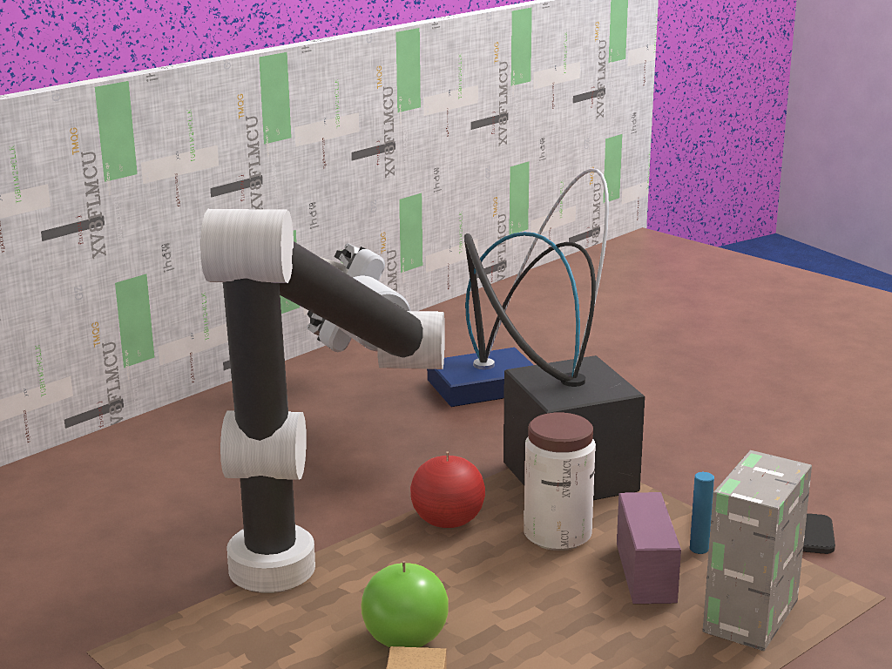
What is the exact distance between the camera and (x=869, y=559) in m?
1.40

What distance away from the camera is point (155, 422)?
170.2 centimetres

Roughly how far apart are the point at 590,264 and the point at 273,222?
431 mm

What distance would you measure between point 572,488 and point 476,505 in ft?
0.37

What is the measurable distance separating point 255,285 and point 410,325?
0.30 metres

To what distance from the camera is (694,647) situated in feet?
4.13

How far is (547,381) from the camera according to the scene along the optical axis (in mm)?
1517

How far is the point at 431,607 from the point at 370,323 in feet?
1.07

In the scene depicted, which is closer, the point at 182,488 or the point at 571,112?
the point at 182,488

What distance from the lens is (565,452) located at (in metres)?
1.37

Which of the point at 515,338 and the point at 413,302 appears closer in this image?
the point at 515,338

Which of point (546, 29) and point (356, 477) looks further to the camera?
point (546, 29)

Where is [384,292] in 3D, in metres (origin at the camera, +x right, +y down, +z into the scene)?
(-0.072, -0.049, 1.608)

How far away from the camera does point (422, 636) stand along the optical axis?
123.2 cm

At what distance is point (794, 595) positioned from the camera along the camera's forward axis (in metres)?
1.31

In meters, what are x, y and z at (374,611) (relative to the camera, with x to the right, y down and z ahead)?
(-0.064, 0.248, 1.231)

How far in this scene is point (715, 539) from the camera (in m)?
1.24
